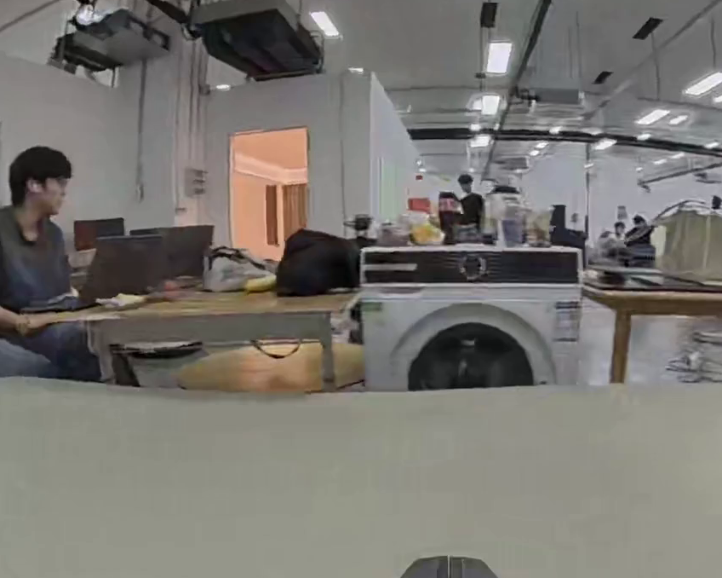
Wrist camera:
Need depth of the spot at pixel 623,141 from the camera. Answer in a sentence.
I'd say 7.00 meters.
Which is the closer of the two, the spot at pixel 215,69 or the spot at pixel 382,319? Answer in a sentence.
The spot at pixel 382,319 is nearer.
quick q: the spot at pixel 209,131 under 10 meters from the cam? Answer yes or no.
yes
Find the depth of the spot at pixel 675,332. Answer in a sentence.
The spot at pixel 675,332 sits about 3.77 meters away.
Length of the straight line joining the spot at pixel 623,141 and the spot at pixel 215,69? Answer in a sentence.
It's about 6.42 meters.
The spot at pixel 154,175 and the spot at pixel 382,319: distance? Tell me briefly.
Close to 5.56 meters.
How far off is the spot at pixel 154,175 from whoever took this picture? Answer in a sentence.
The depth is 5.86 meters.
